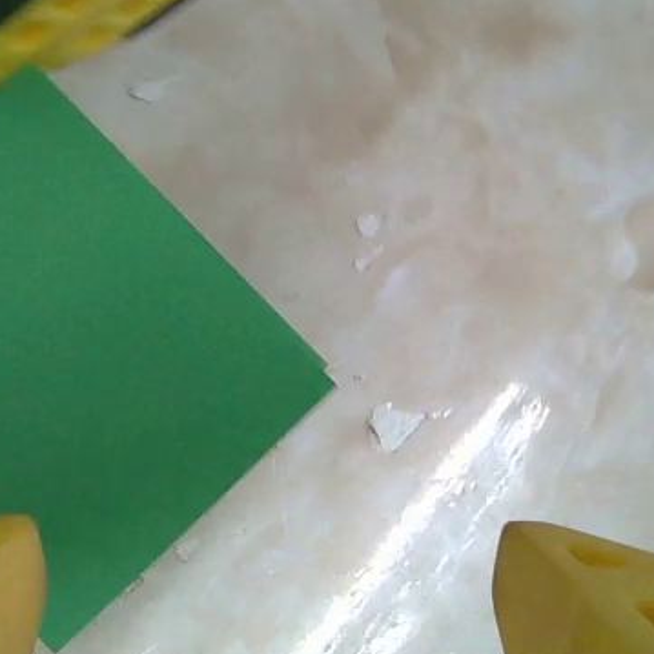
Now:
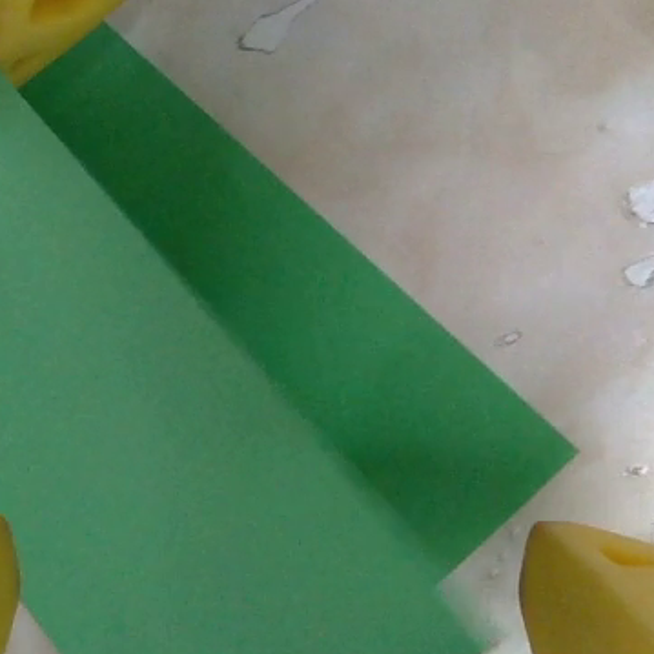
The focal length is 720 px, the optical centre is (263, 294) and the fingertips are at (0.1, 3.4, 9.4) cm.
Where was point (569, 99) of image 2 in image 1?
[325, 163]
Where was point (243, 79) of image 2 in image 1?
[128, 113]
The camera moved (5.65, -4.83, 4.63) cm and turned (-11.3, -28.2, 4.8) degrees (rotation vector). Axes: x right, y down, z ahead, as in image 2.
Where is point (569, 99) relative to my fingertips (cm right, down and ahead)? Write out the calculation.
In image 1: (325, 163)
Lens distortion: small
Corrected for the turn = (325, 163) rotated by (11.3, 28.2, -4.8) degrees = (730, -60)
Parallax in x = 730 − 569 = 161 px
Pixels from centre = 730 − 263 = 467 px
Depth = (focal length × move right − pixels from centre × move ahead) ÷ parallax = (720 × 5.65 − 467 × 4.63) ÷ 161 = (4068 − 2162.21) ÷ 161 = 1905.79 ÷ 161 = 11.8 cm
Right of the camera = (x − centre x) × depth ÷ focal length = (569 − 263) × 11.8 ÷ 720 = 5.0 cm
Down from the camera = (y − centre y) × depth ÷ focal length = (99 − 294) × 11.8 ÷ 720 = -3.2 cm
Offset = (right, down, depth) − fingertips = (5.0, -3.2, 11.8) − (0.1, 3.4, 9.4) = (4.9, -6.6, 2.4) cm
Between the fingers? no
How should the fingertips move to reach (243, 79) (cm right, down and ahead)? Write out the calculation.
In image 1: (128, 113)
Lens distortion: small
Corrected for the turn = (128, 113) rotated by (11.3, 28.2, -4.8) degrees = (472, -60)
Parallax in x = 472 − 243 = 229 px
Pixels from centre = 472 − 263 = 209 px
Depth = (focal length × move right − pixels from centre × move ahead) ÷ parallax = (720 × 5.65 − 209 × 4.63) ÷ 229 = (4068 − 967.67) ÷ 229 = 3100.33 ÷ 229 = 13.5 cm
Right of the camera = (x − centre x) × depth ÷ focal length = (243 − 263) × 13.5 ÷ 720 = -0.4 cm
Down from the camera = (y − centre y) × depth ÷ focal length = (79 − 294) × 13.5 ÷ 720 = -4.0 cm
Offset = (right, down, depth) − fingertips = (-0.4, -4.0, 13.5) − (0.1, 3.4, 9.4) = (-0.5, -7.4, 4.1) cm
Between the fingers? no
